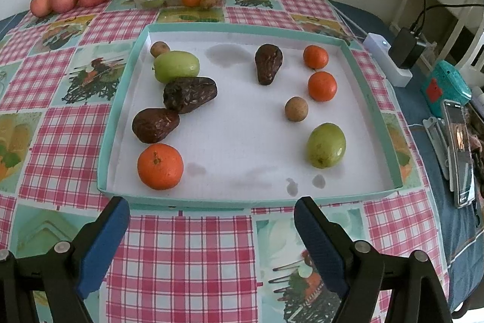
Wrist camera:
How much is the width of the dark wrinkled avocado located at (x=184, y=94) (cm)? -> I'd say 3.4 centimetres.
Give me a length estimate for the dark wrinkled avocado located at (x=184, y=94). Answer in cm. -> Around 5.4 centimetres long.
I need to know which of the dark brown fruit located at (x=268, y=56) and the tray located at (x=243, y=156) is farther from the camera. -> I'd go with the dark brown fruit.
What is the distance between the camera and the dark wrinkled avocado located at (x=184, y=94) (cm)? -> The camera is 21.8 centimetres from the dark wrinkled avocado located at (x=184, y=94).
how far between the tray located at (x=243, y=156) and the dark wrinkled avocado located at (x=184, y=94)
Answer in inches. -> Estimated: 3.2 inches.
